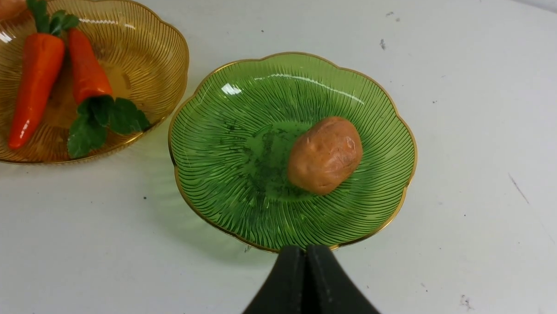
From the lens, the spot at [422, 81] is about 0.547 metres away.
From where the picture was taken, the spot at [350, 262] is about 0.400 metres away.
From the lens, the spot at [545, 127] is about 0.514 metres away.
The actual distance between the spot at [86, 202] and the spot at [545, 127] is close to 0.536 metres.
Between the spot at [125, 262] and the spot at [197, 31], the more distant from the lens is the spot at [197, 31].
